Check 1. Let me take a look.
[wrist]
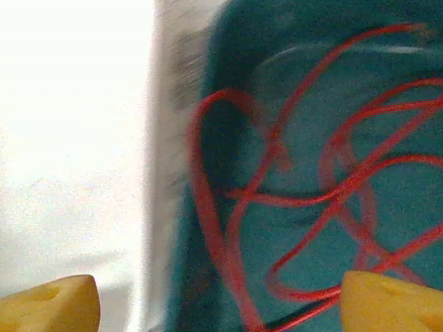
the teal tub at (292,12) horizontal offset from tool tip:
4 cm to the right
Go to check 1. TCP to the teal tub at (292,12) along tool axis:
16 cm
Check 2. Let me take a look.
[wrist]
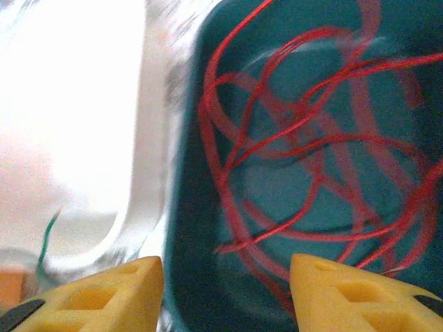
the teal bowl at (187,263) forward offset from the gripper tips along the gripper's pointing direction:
7 cm
